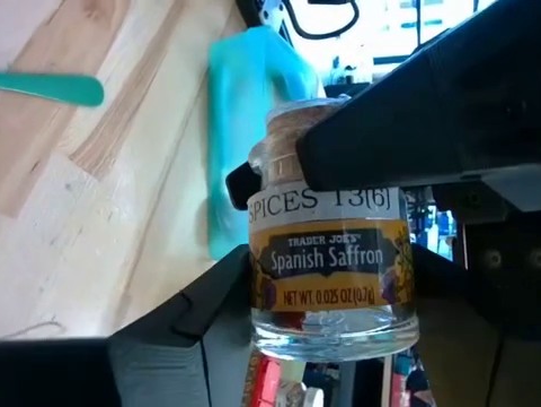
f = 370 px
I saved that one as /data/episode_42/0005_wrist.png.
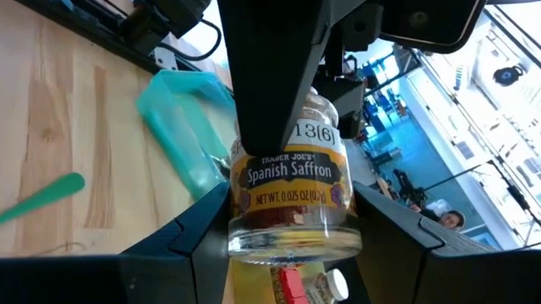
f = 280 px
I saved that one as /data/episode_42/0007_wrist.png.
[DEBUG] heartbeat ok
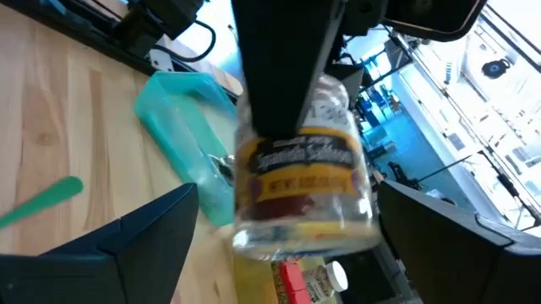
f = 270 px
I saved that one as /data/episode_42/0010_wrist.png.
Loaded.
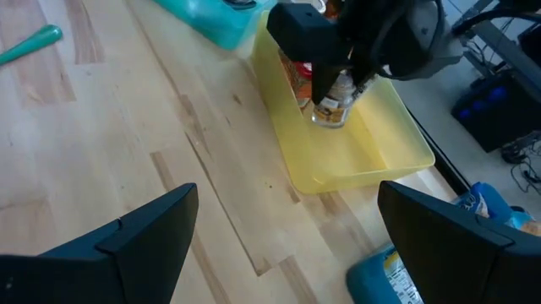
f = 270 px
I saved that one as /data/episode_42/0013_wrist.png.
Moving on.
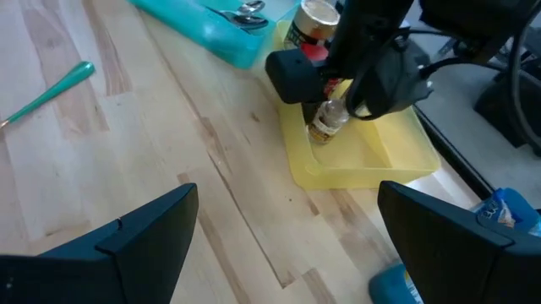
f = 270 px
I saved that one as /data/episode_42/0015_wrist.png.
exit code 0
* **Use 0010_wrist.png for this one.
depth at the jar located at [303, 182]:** 7 centimeters
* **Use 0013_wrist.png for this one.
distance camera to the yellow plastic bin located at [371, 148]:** 42 centimeters
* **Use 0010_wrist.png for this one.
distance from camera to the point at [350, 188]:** 7 centimeters
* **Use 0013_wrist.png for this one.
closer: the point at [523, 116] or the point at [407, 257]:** the point at [407, 257]
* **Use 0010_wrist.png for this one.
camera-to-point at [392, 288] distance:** 248 centimeters
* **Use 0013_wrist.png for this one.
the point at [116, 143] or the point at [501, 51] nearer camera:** the point at [116, 143]
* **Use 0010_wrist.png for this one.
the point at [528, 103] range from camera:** 335 centimeters
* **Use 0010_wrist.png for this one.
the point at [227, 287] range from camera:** 39 centimeters
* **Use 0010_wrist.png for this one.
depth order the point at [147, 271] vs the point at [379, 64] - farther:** the point at [379, 64]
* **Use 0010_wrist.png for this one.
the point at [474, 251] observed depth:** 7 centimeters
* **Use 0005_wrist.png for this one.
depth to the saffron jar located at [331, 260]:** 8 centimeters
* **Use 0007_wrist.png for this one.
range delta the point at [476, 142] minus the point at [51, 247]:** 340 centimeters
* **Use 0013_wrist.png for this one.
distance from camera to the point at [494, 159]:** 231 centimeters
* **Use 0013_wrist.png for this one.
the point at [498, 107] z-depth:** 219 centimeters
